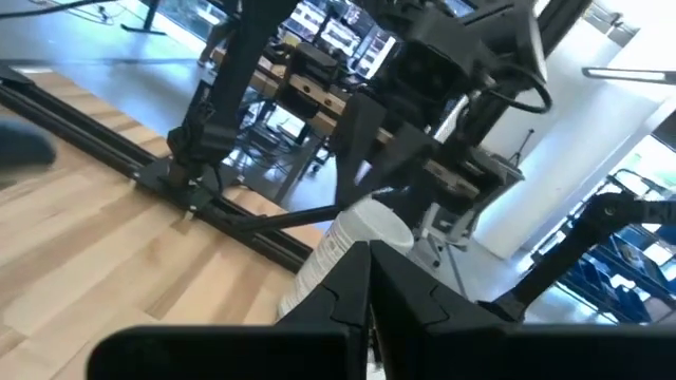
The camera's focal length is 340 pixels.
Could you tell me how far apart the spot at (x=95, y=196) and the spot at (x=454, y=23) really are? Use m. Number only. 0.543
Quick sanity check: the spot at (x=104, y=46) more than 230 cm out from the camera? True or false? true
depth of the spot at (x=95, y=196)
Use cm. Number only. 51.2
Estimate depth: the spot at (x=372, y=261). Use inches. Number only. 3.6
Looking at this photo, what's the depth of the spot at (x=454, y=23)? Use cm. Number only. 22.9
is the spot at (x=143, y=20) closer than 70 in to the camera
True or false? false
